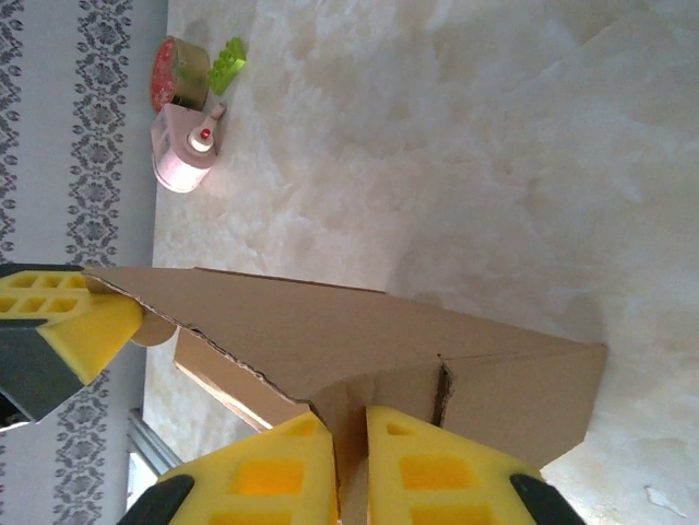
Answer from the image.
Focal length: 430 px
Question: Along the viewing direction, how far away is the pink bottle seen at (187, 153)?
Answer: approx. 488 mm

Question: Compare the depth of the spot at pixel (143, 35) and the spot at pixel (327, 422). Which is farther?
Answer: the spot at pixel (143, 35)

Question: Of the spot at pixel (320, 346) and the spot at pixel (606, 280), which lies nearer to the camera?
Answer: the spot at pixel (320, 346)

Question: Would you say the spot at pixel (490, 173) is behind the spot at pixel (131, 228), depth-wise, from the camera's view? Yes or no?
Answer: no

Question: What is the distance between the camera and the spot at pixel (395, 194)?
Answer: approx. 320 mm

